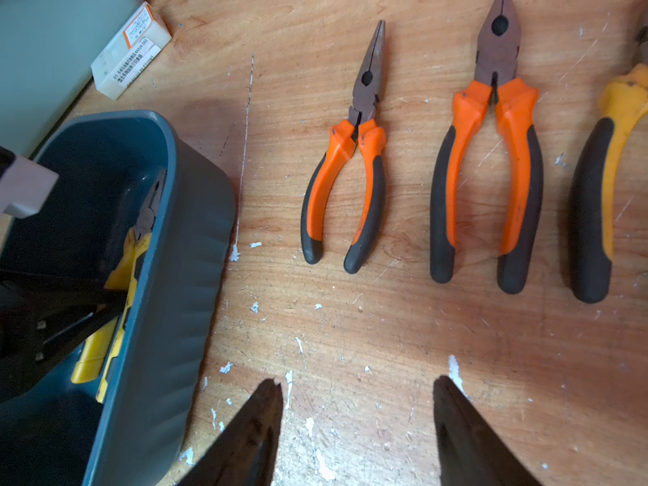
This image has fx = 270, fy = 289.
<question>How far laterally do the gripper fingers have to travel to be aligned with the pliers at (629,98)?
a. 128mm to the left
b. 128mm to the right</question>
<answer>b</answer>
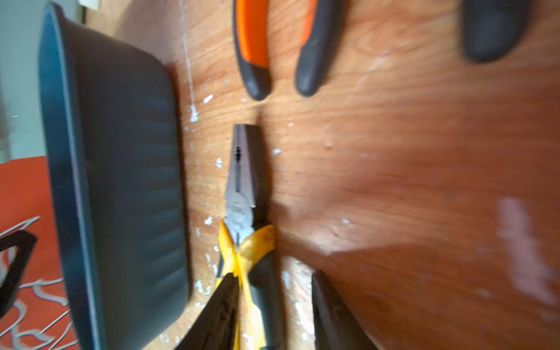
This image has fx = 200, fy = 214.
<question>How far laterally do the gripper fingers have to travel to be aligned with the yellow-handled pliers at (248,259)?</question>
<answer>15mm to the left</answer>
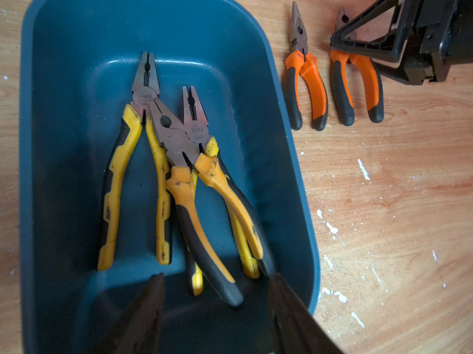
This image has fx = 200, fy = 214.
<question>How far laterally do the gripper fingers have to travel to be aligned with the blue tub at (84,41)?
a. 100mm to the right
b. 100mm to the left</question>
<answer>b</answer>
